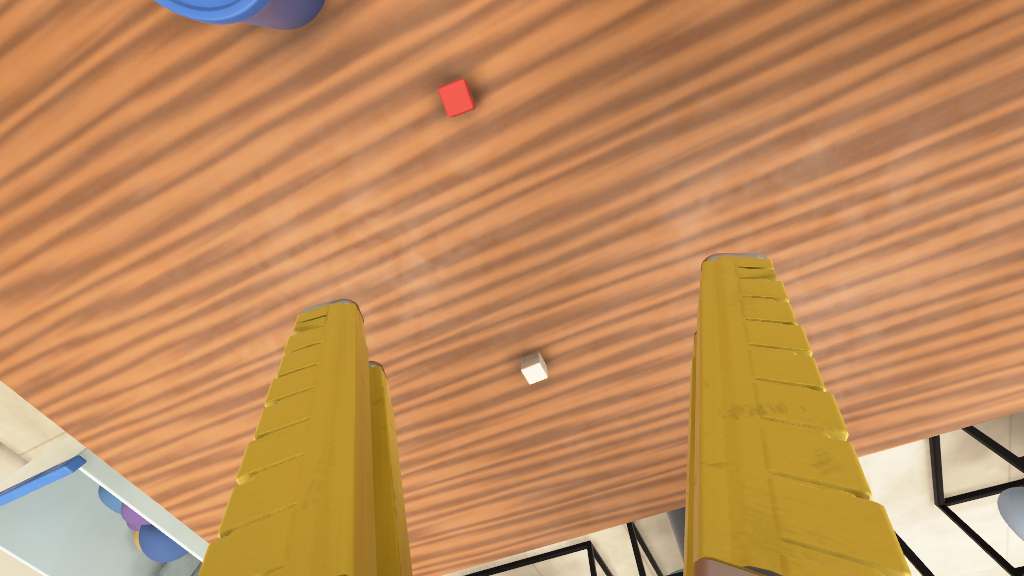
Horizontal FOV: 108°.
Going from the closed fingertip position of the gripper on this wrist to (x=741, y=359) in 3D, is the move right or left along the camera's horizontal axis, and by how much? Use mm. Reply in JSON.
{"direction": "right", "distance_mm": 44}

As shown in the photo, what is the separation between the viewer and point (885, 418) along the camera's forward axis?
43.0cm

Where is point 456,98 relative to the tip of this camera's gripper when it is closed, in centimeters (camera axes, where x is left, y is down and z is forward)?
(4.9, -16.0, 14.2)

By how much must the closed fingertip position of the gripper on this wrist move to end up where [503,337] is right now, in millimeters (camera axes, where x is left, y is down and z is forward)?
(16, 38, 254)

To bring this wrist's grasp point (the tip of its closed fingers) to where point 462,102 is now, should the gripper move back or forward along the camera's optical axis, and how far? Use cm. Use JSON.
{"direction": "forward", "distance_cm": 14.3}

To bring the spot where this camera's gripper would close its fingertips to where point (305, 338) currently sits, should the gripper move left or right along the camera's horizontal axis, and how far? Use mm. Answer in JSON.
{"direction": "left", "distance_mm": 71}

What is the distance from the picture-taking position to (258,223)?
356 mm

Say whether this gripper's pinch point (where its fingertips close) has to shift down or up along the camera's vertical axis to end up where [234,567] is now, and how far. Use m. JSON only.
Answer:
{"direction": "down", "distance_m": 0.029}

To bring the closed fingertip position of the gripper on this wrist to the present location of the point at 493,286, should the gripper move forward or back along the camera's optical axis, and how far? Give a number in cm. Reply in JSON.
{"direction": "forward", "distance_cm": 23.0}

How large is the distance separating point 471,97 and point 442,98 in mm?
23

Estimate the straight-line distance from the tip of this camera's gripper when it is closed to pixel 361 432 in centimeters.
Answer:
7.4

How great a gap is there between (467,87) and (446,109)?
0.023 metres

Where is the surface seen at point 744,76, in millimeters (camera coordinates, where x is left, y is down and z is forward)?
(-183, -166, 295)

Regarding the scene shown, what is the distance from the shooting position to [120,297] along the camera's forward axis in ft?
1.292

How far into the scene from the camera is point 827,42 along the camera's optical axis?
0.285m

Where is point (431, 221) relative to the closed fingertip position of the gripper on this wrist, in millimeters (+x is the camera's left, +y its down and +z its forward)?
(82, -77, 205)

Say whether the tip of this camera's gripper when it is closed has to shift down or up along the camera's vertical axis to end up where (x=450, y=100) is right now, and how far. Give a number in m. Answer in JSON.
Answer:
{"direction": "up", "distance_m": 0.159}

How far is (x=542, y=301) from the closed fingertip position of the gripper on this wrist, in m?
0.237

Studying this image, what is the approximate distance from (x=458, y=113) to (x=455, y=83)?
0.068 ft

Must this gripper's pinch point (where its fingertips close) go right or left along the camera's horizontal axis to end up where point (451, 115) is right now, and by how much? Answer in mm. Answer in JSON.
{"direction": "left", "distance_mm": 54}
